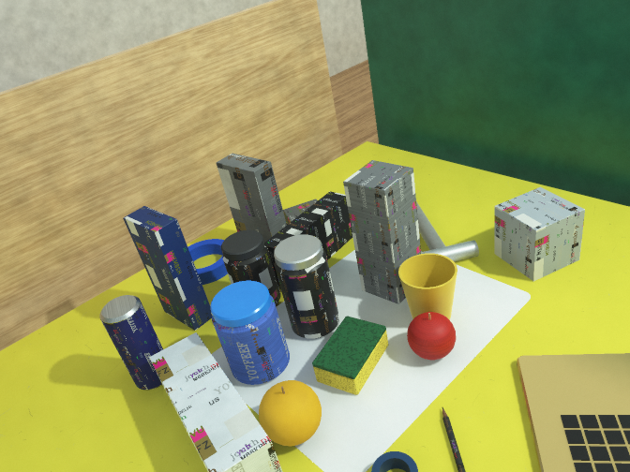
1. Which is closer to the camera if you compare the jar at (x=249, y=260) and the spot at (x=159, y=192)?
the jar at (x=249, y=260)
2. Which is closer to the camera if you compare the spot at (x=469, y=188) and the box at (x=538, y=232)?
the box at (x=538, y=232)
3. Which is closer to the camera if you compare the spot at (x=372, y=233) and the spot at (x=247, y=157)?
the spot at (x=372, y=233)
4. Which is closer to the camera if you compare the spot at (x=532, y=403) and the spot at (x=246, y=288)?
the spot at (x=532, y=403)
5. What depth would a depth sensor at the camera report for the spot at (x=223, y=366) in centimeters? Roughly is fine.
approx. 75cm
